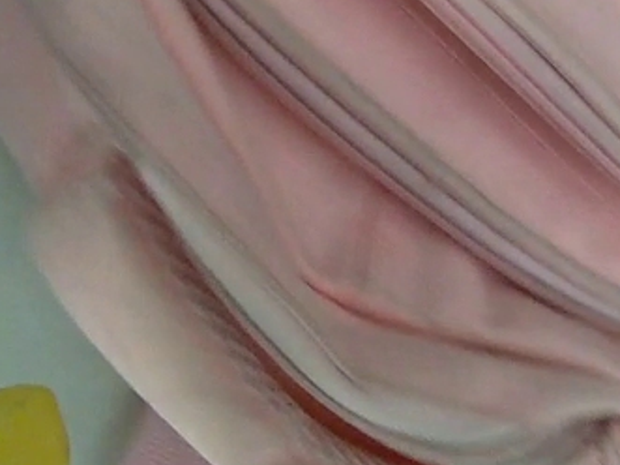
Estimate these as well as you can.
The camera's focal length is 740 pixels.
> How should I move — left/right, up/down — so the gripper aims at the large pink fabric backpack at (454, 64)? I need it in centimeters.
1.0 to the right, 2.1 up
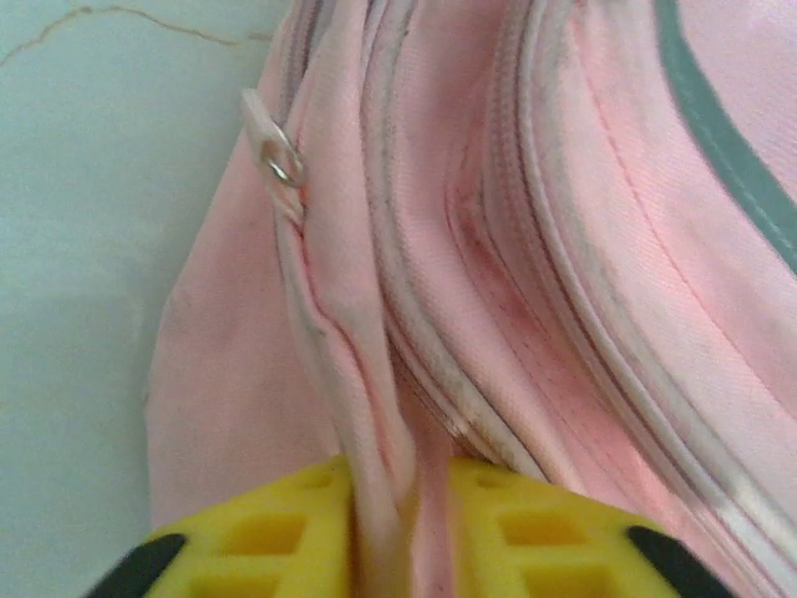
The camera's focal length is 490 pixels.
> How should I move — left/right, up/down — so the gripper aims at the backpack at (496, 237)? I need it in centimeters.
1.7 to the right, 4.1 up
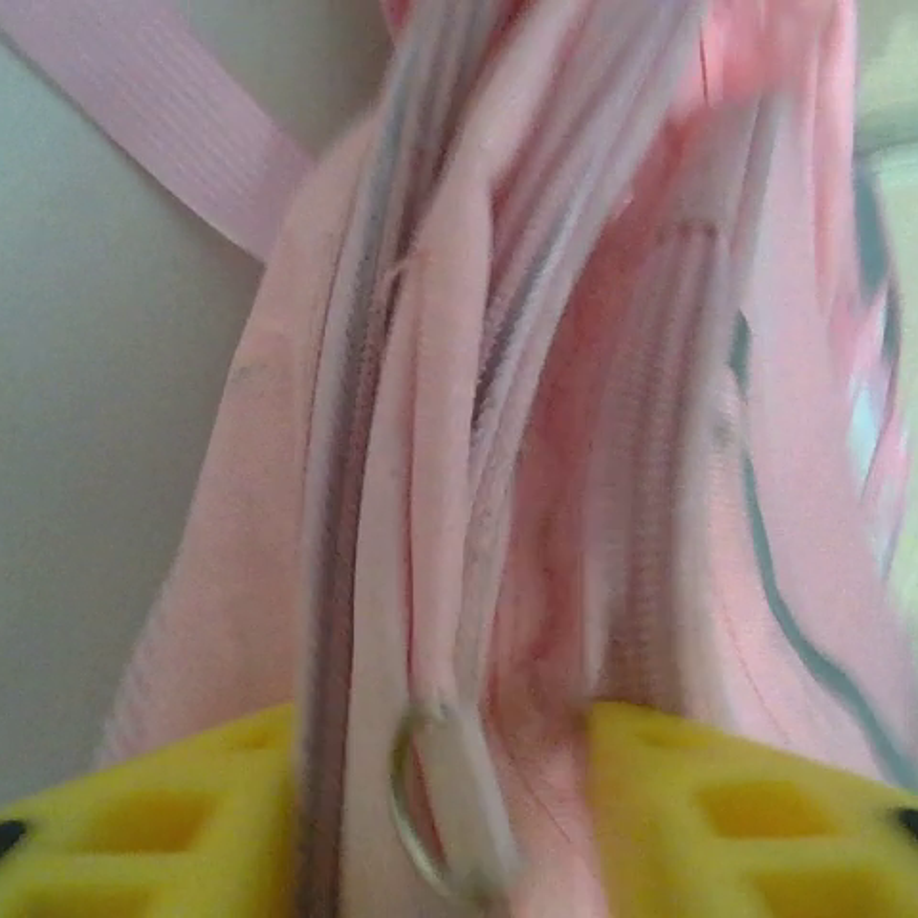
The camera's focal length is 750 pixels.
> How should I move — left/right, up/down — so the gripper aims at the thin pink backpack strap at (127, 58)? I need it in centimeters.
6.6 to the left, 7.7 up
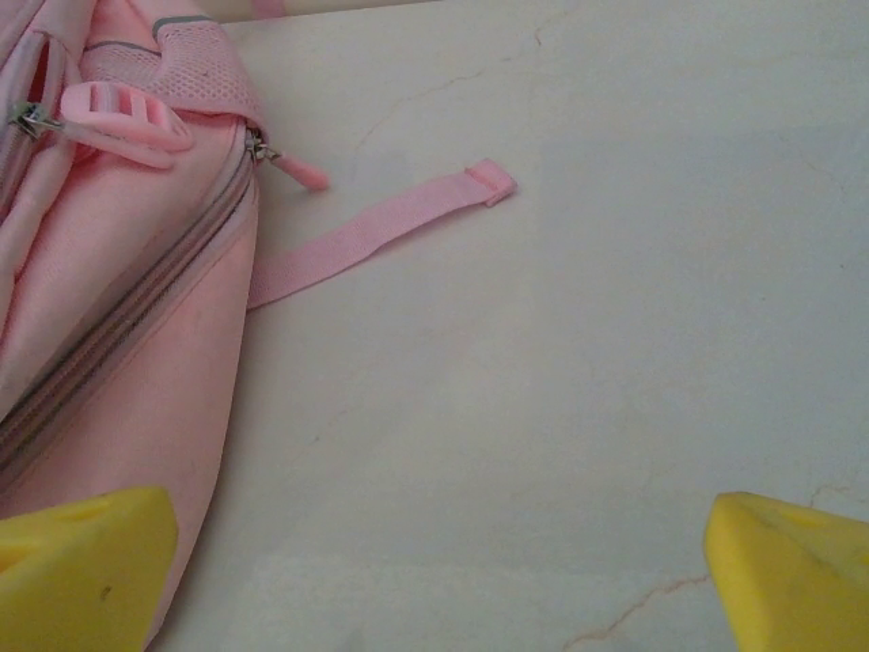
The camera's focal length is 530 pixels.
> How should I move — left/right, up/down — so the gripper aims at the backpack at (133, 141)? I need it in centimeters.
10.4 to the left, 4.8 up
